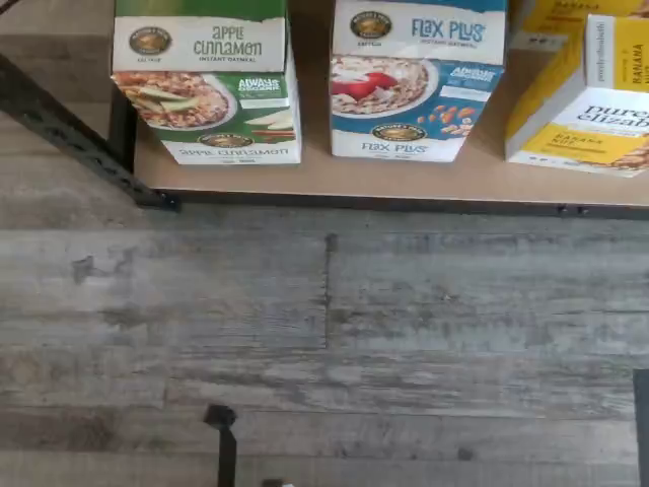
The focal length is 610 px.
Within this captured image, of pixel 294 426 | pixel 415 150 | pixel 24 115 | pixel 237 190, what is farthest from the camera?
pixel 294 426

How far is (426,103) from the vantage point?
49.8 cm

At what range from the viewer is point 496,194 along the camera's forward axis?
2.073 feet

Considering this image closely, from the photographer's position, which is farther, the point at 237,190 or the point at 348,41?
the point at 237,190

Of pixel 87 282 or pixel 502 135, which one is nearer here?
pixel 502 135

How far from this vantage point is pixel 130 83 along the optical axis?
0.445 metres

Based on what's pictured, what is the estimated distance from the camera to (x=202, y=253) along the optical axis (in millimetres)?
705

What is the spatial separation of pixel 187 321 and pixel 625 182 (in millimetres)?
493

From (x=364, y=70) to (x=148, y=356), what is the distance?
1.367 ft

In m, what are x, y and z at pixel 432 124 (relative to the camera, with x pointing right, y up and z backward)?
(0.086, 0.113, -0.530)

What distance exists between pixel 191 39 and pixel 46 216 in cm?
37.6

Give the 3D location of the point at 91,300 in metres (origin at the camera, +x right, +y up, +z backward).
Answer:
(-0.275, -0.053, -0.700)

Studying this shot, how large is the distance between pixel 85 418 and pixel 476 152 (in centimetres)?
51.5

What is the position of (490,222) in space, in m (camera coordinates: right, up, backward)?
(0.181, 0.037, -0.703)

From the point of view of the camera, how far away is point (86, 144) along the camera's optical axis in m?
0.475

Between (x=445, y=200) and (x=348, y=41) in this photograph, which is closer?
(x=348, y=41)

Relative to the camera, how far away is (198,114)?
492mm

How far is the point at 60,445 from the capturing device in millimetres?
683

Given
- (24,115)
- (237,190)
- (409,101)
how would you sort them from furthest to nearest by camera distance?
(237,190)
(409,101)
(24,115)

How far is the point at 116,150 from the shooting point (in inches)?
23.59

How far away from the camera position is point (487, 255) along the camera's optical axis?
2.289 ft

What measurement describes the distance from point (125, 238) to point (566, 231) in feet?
1.660

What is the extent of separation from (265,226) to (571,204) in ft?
1.096
